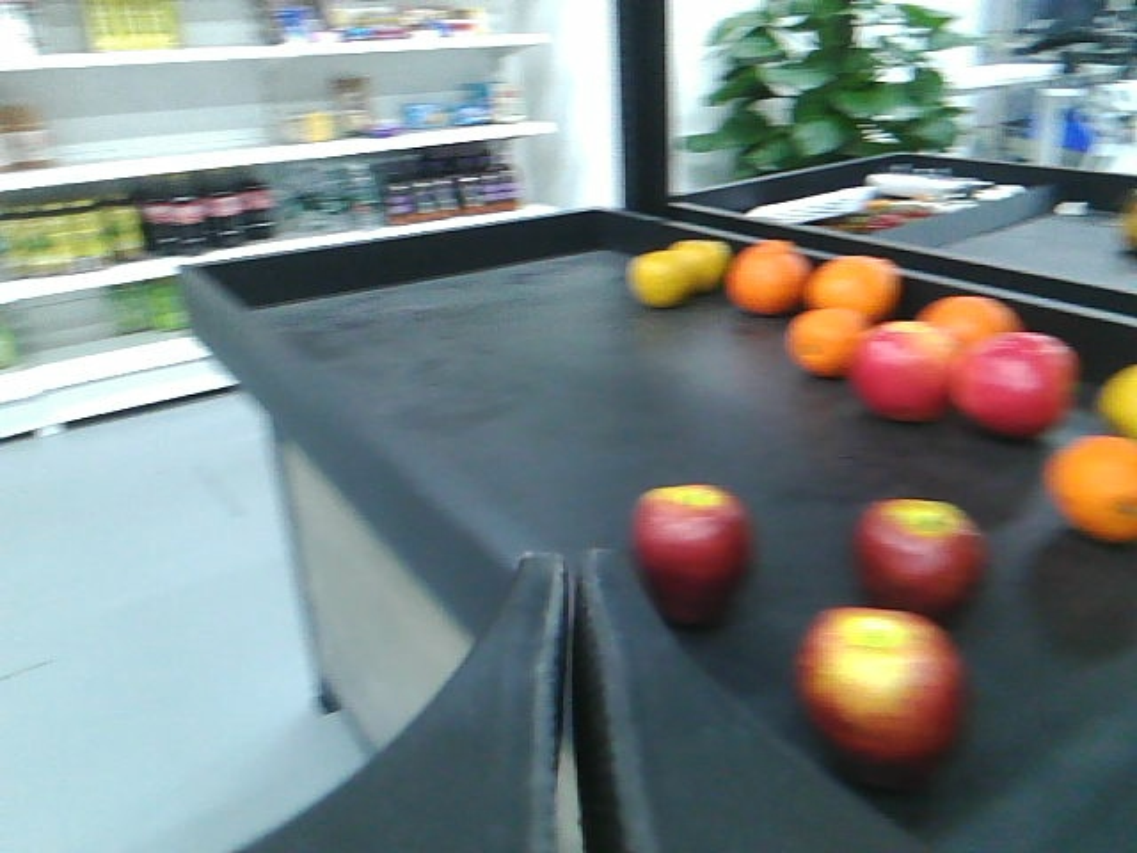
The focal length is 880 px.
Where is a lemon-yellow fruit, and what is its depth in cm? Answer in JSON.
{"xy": [661, 283], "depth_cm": 117.5}
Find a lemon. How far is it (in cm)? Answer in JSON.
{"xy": [1120, 391], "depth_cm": 73.6}
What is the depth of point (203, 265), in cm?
119.1
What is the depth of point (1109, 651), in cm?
52.4
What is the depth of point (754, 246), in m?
1.249
